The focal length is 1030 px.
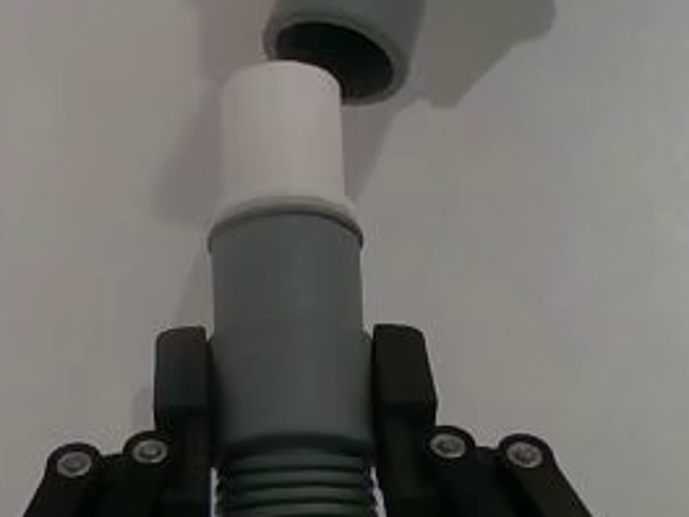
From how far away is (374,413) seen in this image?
16.2cm

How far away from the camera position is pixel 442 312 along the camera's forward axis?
25.3cm

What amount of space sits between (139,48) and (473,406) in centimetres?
14.3

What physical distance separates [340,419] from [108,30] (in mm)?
183

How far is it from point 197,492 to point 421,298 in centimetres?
11.6

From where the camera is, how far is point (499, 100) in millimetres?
287

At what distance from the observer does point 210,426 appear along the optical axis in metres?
0.159

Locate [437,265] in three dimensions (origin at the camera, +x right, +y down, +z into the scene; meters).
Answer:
(0.023, 0.002, 0.260)

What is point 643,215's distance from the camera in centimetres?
27.0

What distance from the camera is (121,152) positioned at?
27.8 centimetres

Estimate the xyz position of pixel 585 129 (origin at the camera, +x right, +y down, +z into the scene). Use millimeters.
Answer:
(65, -35, 283)

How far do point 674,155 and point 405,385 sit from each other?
0.150m

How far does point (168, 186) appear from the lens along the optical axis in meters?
0.273

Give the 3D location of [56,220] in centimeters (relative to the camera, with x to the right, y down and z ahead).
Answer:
(-7.6, -1.0, 26.5)

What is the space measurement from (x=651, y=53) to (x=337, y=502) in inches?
7.58

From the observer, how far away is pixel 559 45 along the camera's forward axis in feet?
0.979

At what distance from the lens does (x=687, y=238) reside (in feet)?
0.878
